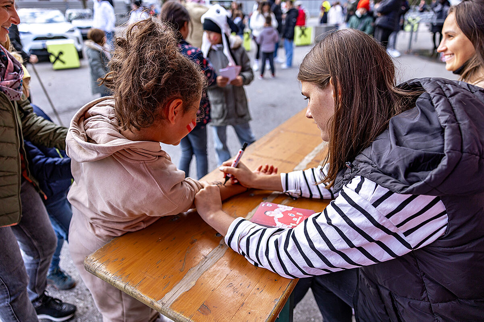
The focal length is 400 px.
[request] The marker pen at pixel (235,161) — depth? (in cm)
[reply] Around 103.2 cm.
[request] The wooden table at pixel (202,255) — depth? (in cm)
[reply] Around 81.7 cm.
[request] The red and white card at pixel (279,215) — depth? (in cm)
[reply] Around 92.2 cm.
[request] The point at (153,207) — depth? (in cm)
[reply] Around 80.8 cm.
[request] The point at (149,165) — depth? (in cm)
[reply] Around 79.2 cm.
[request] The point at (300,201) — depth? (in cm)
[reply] Around 99.6 cm.
